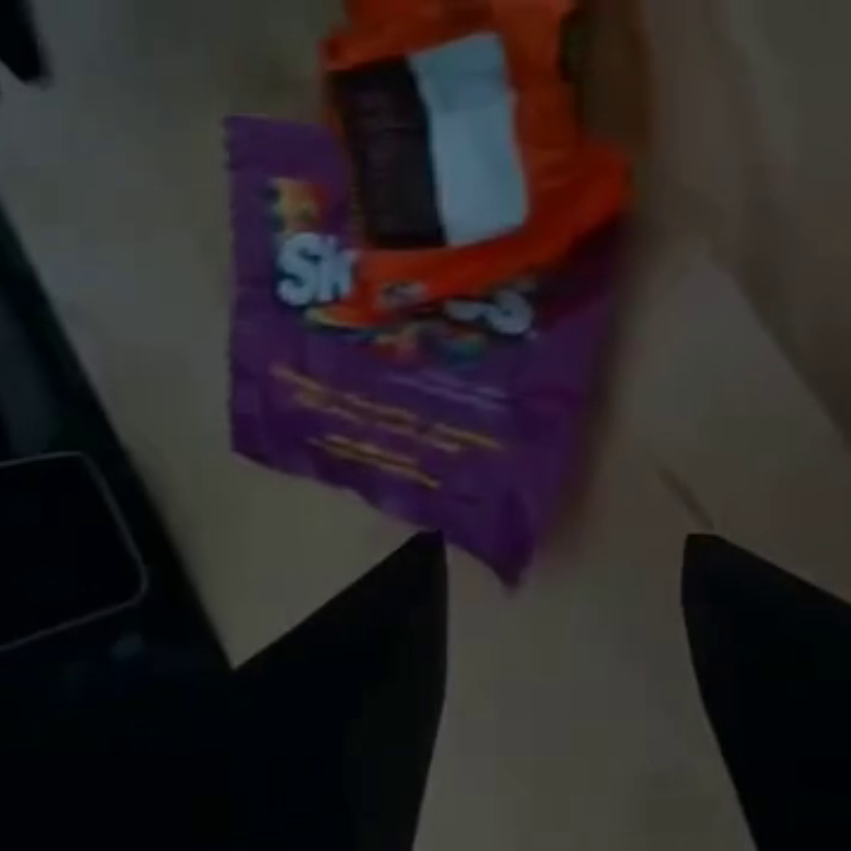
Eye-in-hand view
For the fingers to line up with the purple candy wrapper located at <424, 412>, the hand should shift 0.9 inches left.
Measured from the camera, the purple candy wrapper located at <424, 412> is 5.4 inches away.
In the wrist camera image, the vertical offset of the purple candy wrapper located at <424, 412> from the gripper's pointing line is 0.4 inches up.
